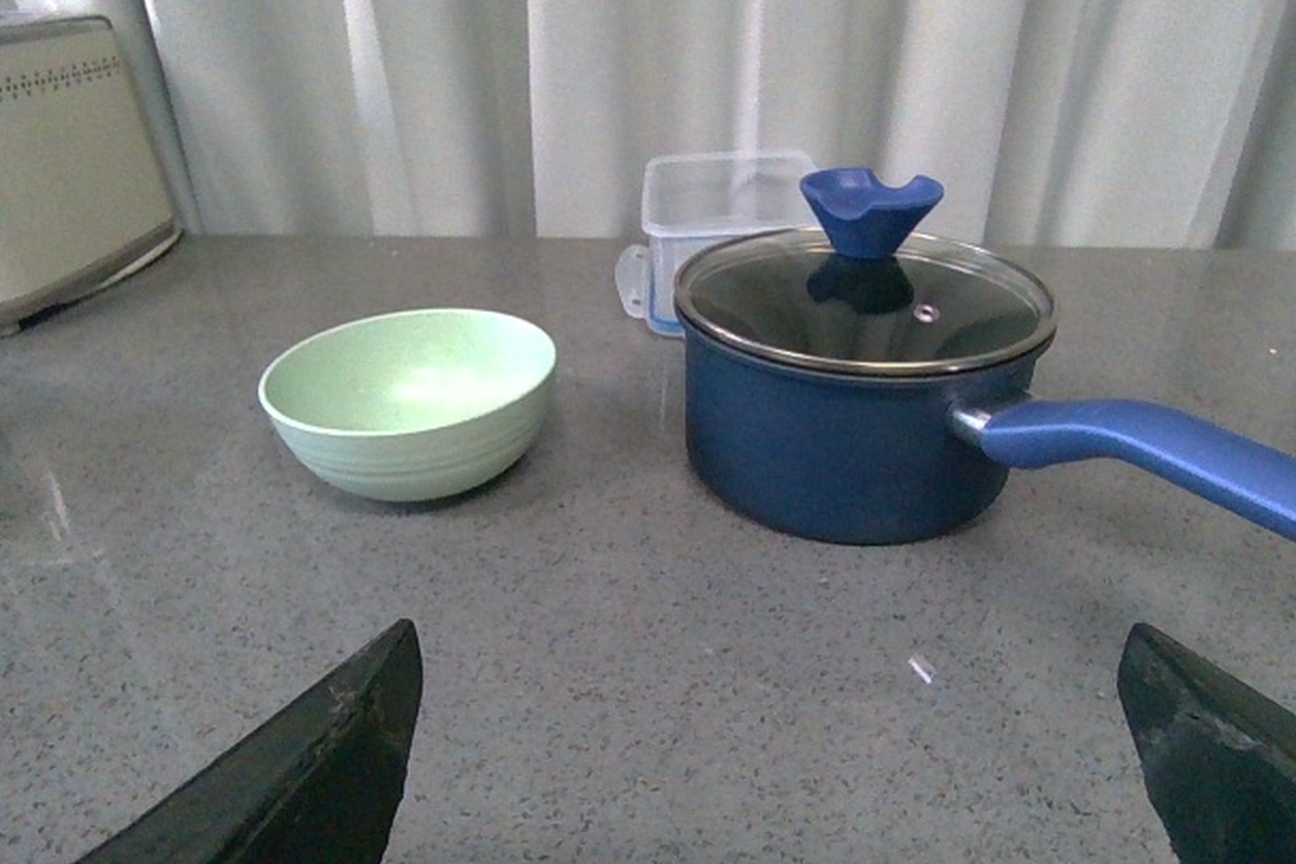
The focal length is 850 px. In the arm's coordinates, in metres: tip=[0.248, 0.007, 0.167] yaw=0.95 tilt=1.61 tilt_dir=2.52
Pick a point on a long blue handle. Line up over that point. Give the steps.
Long blue handle: at (1277, 491)
Going straight down, the gripper lands: below the image
Error right in the image ≈ 0.159 m
Error up in the image ≈ 0.131 m
Image right, in the arm's axes = (cos(yaw), sin(yaw)) = (cos(0.95), sin(0.95)) = (0.582, 0.813)
Image up, in the arm's axes = (-sin(yaw), cos(yaw)) = (-0.813, 0.582)
Move = error right * image right + error up * image up = 0.159 * (0.582, 0.813) + 0.131 * (-0.813, 0.582) = (-0.014, 0.206) m
Target = tip + move = (0.248, 0.007) + (-0.014, 0.206) = (0.234, 0.213) m
Distance to move = sqrt((-0.014)^2 + 0.206^2) = 0.206 m
Lined up already (within 0.02 m)? 0.206 >= 0.02, so no
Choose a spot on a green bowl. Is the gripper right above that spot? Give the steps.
Green bowl: at (406, 406)
Going straight down, the gripper lands: below the image
Error right in the image ≈ -0.161 m
Error up in the image ≈ 0.332 m
Image right, in the arm's axes = (cos(yaw), sin(yaw)) = (cos(0.95), sin(0.95)) = (0.582, 0.813)
Image up, in the arm's axes = (-sin(yaw), cos(yaw)) = (-0.813, 0.582)
Move = error right * image right + error up * image up = -0.161 * (0.582, 0.813) + 0.332 * (-0.813, 0.582) = (-0.364, 0.062) m
Target = tip + move = (0.248, 0.007) + (-0.364, 0.062) = (-0.116, 0.069) m
Distance to move = sqrt((-0.364)^2 + 0.062^2) = 0.369 m
Lined up (within 0.02 m)? 0.369 >= 0.02, so no
